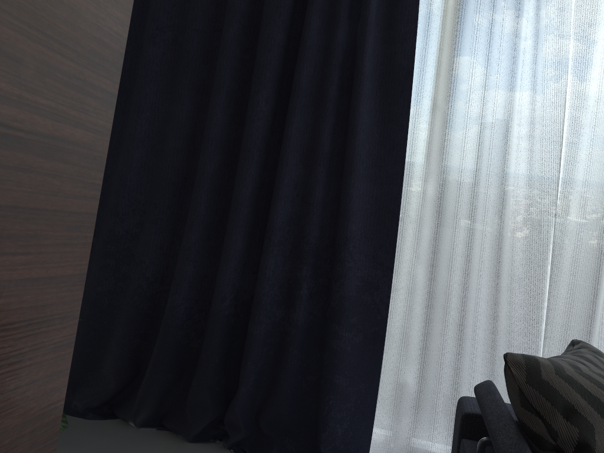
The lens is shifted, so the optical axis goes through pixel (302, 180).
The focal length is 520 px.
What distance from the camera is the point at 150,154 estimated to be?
2.40 metres

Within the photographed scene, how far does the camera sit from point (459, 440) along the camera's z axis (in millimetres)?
1440

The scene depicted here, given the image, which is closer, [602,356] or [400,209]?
[602,356]

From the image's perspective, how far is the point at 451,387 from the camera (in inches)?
80.7

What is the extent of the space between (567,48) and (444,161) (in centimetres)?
67

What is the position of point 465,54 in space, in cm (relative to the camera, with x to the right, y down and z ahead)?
(69, -53, 220)

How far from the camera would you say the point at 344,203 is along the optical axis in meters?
2.15

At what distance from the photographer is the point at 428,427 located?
2.08 m

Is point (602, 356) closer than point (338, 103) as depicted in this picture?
Yes

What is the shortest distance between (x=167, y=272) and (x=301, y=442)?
92 centimetres

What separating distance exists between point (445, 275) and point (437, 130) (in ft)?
1.98

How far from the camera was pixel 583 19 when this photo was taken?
2.11 metres

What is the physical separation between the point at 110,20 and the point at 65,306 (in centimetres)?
58

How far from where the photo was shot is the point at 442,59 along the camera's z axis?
2254mm

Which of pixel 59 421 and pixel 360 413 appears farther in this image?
pixel 360 413

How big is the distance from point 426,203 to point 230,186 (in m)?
0.86

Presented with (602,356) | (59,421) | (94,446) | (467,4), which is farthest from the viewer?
(467,4)

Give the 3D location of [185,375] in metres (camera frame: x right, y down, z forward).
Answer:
(-0.51, 0.86, 2.28)

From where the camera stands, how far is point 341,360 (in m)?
2.08

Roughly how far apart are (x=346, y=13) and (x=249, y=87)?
1.76ft

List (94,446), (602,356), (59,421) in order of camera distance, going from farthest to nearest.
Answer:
(94,446)
(602,356)
(59,421)

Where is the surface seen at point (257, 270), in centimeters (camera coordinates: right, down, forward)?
(-19, 39, 227)

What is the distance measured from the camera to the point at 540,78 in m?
2.13
